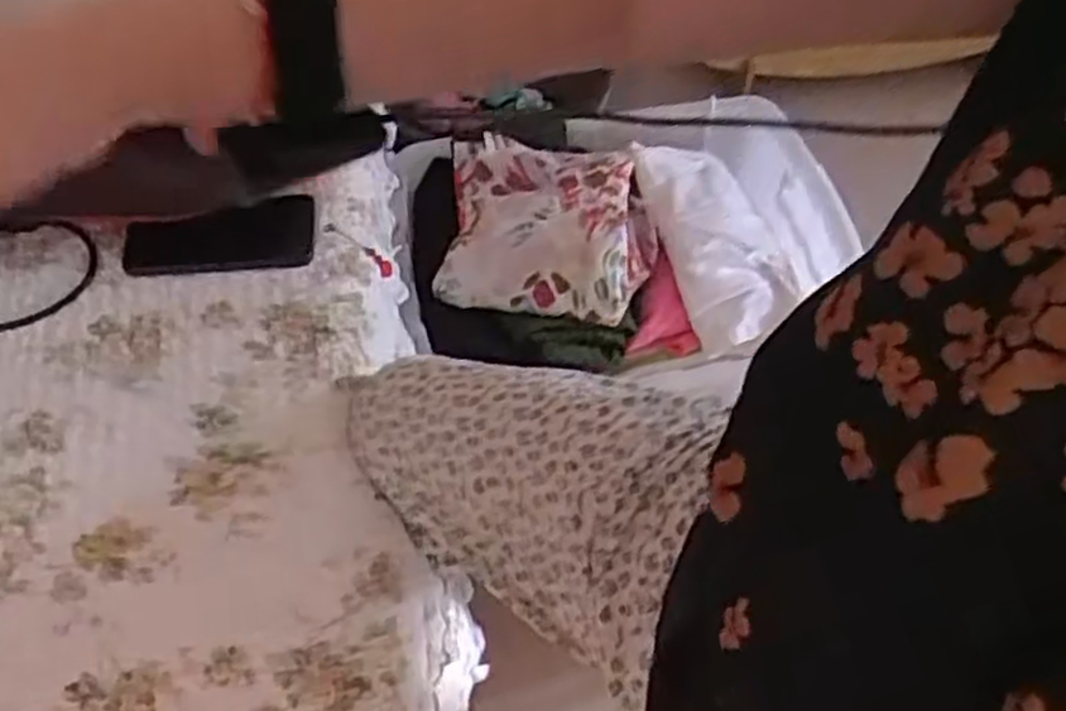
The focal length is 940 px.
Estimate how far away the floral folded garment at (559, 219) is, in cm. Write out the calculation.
Opposite edges: (457, 219), (658, 244)
Physical size ≈ 21.0 cm
Size in pixels = √((658 - 457)² + (244 - 219)²) = 203 px
Depth = focal length × physical size / size in pixels = 940 × 21.0 / 203 = 97.2 cm
